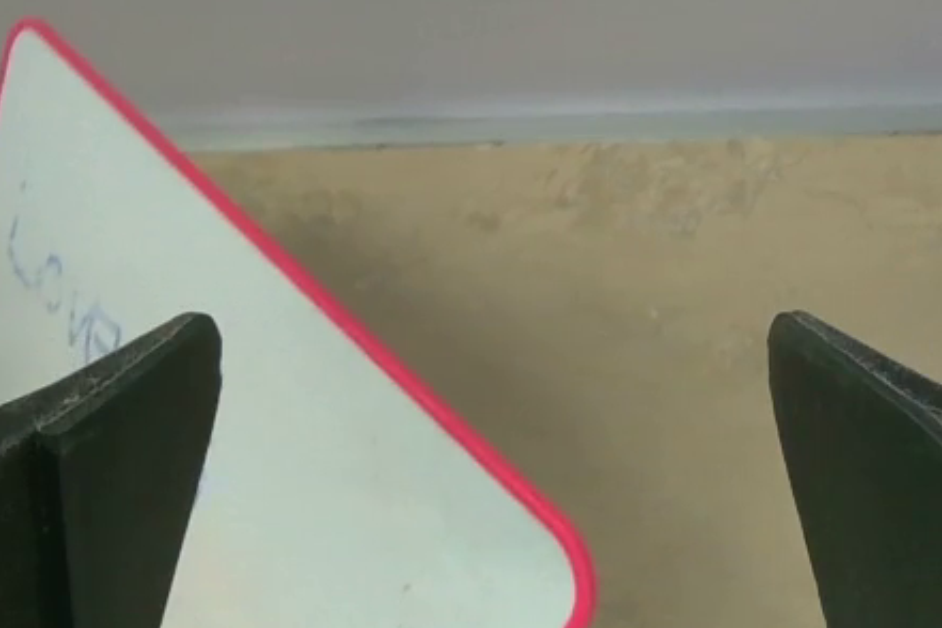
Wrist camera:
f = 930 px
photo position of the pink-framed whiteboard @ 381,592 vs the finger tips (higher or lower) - lower
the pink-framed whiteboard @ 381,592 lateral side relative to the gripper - left
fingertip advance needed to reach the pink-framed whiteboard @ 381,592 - 29 mm
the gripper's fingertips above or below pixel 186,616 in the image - above
